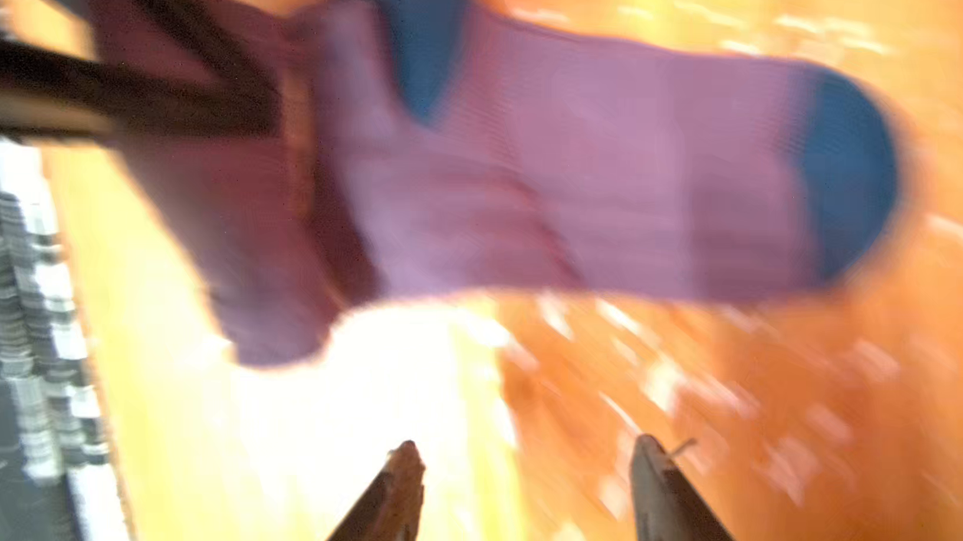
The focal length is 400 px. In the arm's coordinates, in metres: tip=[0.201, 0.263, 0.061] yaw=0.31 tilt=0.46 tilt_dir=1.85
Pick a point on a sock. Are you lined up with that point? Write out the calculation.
Sock: pixel (558, 166)
Going straight down, the gripper lands at: (524, 382)
Error right in the picture ≈ 0.012 m
Error up in the picture ≈ 0.072 m
Picture right, in the arm's axes = (cos(yaw), sin(yaw)) = (cos(0.31), sin(0.31)) = (0.952, 0.305)
Picture up, in the arm's axes = (-sin(yaw), cos(yaw)) = (-0.305, 0.952)
Move = error right * picture right + error up * picture up = 0.012 * (0.952, 0.305) + 0.072 * (-0.305, 0.952) = (-0.011, 0.072) m
Target = tip + move = (0.201, 0.263) + (-0.011, 0.072) = (0.190, 0.335) m
Distance to move = sqrt((-0.011)^2 + 0.072^2) = 0.073 m
Lined up (within 0.02 m)? 0.073 >= 0.02, so no
